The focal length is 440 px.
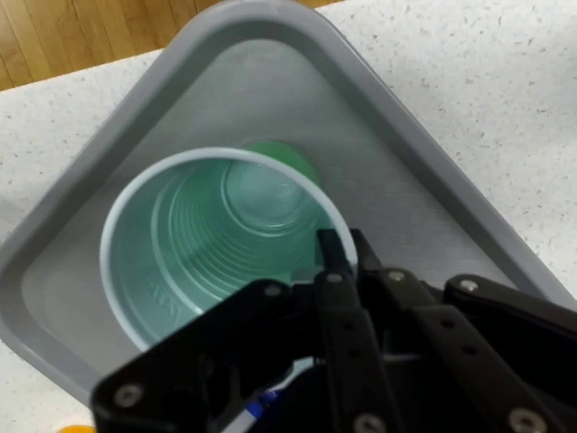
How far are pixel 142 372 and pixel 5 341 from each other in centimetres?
27.8

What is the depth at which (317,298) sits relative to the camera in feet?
0.377

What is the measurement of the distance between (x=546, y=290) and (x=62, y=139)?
0.302 metres

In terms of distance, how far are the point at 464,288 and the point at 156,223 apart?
0.129m

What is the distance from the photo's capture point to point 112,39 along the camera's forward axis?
104.5 centimetres

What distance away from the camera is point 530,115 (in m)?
0.246

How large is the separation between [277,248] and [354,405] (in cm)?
18.2

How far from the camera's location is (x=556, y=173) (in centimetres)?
25.8

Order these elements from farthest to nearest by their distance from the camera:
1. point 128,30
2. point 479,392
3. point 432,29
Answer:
point 128,30, point 432,29, point 479,392

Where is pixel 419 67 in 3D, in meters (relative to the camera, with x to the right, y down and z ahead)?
(0.070, -0.079, 0.238)

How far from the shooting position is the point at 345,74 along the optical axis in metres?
0.224

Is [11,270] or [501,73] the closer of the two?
[501,73]

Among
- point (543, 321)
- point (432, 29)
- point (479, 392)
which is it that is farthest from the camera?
point (432, 29)

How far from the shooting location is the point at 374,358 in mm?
86

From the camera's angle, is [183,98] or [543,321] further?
[183,98]

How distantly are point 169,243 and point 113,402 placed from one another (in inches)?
4.98

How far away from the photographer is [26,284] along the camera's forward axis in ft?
0.984

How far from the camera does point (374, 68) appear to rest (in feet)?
0.783

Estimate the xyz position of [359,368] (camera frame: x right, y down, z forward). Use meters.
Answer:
(0.013, 0.028, 0.082)

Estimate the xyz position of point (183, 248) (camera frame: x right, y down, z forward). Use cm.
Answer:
(-5.2, 1.6, 21.3)

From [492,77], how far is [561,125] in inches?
1.87

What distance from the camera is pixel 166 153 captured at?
259mm
